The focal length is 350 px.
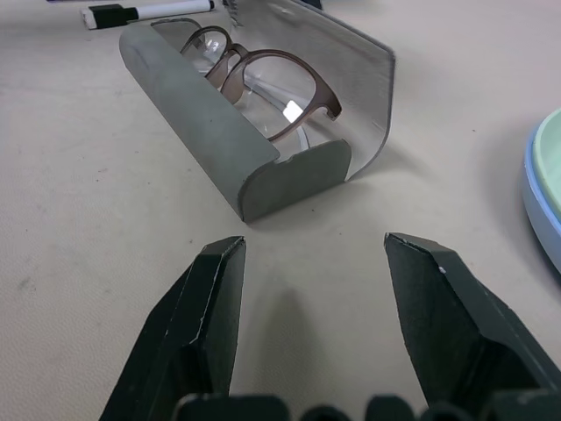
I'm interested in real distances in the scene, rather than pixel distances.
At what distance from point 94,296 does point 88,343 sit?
0.050 feet

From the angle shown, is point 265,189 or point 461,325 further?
point 265,189

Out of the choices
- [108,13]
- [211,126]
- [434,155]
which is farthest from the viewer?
[108,13]

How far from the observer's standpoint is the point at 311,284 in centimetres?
11.8

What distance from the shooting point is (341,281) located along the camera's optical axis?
12.0 cm

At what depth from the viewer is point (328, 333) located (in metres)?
0.106

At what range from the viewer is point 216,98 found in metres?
0.143

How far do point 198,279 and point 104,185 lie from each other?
0.087m

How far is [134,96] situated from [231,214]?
0.098 metres

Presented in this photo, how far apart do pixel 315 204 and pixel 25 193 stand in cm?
11.5

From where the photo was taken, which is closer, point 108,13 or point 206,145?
point 206,145

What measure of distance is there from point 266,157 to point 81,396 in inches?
3.43

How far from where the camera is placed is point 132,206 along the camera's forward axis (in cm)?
13.4

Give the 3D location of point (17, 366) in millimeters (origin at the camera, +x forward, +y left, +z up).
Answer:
(93, 70, -42)

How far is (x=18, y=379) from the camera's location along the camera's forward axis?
9.1 cm

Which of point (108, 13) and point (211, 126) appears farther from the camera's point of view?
point (108, 13)

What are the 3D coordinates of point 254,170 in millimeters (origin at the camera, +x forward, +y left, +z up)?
(115, 7, 13)

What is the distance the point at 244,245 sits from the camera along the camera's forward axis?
0.366 feet

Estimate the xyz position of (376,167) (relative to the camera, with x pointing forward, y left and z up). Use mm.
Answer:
(161, -47, 20)

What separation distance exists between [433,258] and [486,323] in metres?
0.018

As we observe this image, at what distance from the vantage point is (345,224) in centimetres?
13.8

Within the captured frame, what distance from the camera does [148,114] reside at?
6.88 inches

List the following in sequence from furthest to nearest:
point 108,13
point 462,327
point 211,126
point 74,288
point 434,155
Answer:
point 108,13 > point 434,155 > point 211,126 > point 74,288 > point 462,327
